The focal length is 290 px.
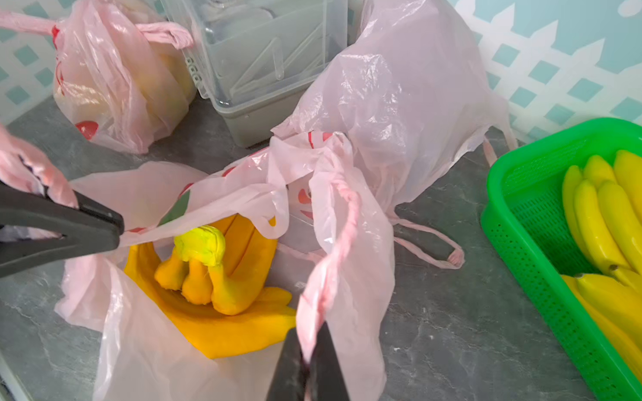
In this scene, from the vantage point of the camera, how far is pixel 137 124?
398 mm

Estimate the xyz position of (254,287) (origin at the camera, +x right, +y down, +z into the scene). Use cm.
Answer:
(-7.2, 8.6, 30.9)

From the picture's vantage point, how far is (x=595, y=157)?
1.479 ft

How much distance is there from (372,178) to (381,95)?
90mm

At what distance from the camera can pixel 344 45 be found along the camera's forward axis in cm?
41.2

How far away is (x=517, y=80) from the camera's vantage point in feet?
1.70

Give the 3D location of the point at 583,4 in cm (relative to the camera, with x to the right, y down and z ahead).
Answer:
(35.6, -25.0, 40.6)

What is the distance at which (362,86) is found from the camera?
1.056 ft

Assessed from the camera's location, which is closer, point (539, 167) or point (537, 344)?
point (537, 344)

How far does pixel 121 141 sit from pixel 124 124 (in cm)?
2.5

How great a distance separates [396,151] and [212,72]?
0.24 metres

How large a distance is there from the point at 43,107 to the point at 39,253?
0.57 m

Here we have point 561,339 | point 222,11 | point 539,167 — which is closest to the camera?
point 222,11

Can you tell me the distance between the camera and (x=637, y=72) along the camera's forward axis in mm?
427

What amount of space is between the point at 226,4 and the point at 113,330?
31.6cm

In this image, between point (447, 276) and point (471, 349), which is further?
point (447, 276)

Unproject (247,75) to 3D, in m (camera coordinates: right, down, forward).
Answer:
(-0.099, -0.156, 0.374)

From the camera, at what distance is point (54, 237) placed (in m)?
0.14

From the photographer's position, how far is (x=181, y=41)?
36.3 centimetres

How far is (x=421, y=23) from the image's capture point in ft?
1.06

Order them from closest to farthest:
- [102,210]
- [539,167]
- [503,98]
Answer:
1. [102,210]
2. [539,167]
3. [503,98]

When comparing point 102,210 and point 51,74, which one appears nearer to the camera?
point 102,210

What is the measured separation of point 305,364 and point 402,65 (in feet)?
1.00
